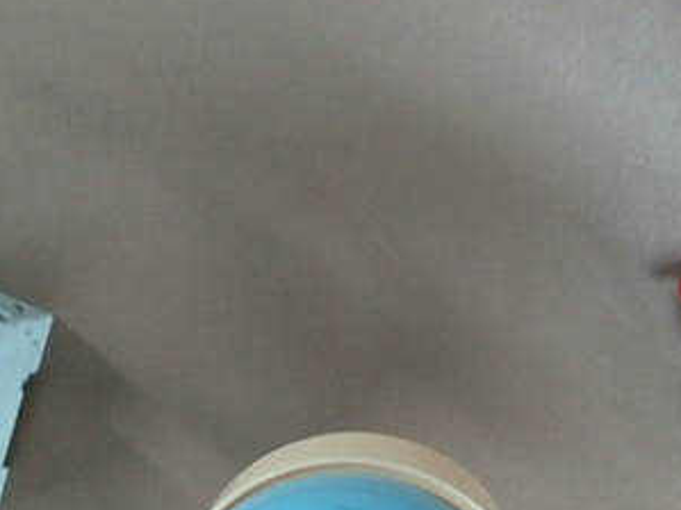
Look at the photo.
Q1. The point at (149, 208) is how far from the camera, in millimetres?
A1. 274

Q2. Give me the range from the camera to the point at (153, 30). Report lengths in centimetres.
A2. 26.6

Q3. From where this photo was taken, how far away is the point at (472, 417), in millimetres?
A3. 262

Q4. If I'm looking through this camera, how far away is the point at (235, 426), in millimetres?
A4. 279

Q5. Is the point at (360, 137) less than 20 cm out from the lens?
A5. No

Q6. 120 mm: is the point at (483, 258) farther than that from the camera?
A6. Yes

